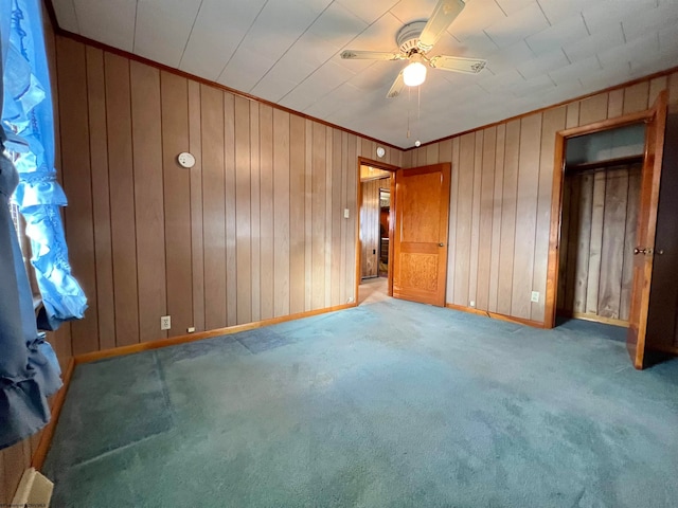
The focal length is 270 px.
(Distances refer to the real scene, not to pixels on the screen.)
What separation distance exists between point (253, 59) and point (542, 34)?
216 centimetres

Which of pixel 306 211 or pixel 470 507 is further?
pixel 306 211

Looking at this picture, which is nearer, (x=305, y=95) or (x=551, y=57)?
(x=551, y=57)

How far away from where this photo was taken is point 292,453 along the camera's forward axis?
51.7 inches

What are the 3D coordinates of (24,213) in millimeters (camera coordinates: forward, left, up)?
(1224, 1404, 182)

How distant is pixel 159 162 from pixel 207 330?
64.1 inches

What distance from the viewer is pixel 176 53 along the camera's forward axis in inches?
86.7

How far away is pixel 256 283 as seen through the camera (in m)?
3.05

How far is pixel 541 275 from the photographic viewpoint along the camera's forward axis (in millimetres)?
3146

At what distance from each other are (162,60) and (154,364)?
8.22 ft

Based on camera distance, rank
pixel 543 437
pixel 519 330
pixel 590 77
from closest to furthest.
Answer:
pixel 543 437, pixel 590 77, pixel 519 330

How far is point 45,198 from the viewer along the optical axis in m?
1.24

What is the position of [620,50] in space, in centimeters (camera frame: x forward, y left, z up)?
(208, -213, 155)

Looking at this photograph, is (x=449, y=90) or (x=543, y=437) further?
(x=449, y=90)

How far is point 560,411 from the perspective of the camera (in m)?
1.65

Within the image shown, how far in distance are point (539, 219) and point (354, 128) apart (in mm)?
2513

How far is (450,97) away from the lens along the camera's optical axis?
2.79 m

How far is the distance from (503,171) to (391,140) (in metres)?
1.58

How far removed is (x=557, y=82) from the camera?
2521 mm

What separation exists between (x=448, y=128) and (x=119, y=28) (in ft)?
11.3

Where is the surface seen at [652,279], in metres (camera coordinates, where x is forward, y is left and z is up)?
(2.21, -2.53, -0.21)

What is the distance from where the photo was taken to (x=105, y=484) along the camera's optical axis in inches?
45.0

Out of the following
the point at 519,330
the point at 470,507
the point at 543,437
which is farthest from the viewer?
the point at 519,330
